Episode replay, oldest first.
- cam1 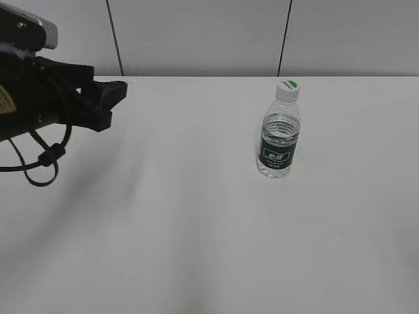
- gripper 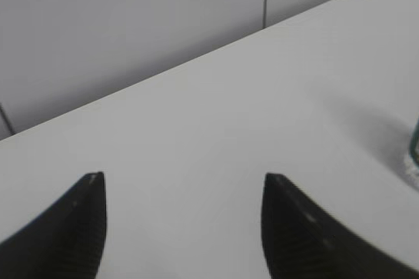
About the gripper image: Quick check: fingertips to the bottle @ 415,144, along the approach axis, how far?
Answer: It's 18.9 centimetres.
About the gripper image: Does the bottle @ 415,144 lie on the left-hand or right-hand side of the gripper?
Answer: I'm going with right.
